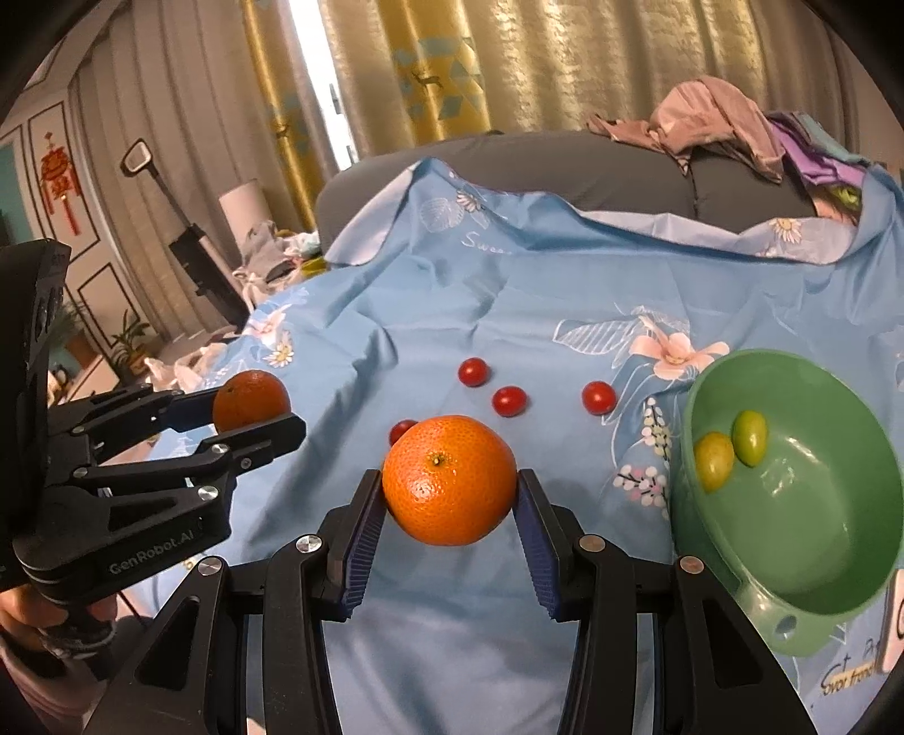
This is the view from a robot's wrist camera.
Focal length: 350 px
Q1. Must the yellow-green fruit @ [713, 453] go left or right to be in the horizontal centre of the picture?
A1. left

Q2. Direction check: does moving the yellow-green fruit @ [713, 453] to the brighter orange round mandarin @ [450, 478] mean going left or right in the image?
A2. left

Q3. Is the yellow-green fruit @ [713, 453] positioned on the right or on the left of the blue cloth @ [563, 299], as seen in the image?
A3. right

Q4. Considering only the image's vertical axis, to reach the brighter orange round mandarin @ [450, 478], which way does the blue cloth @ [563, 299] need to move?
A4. down

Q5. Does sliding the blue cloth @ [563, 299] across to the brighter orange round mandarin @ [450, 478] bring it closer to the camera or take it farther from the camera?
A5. closer

